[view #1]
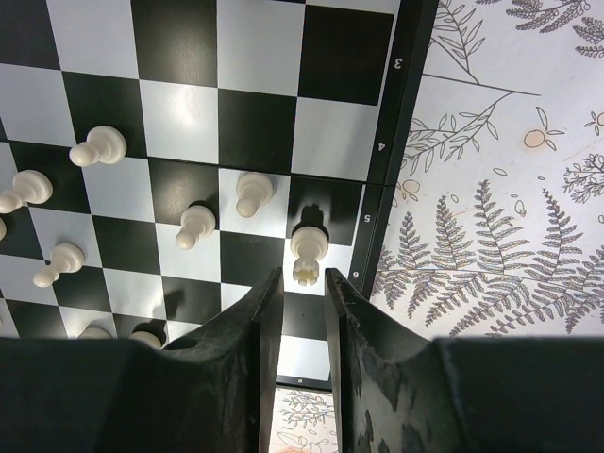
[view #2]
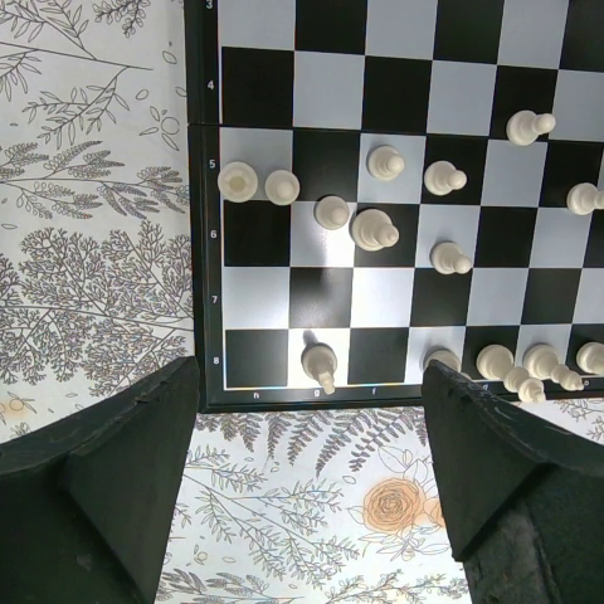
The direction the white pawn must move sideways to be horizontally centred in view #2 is left.
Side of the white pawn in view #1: left.
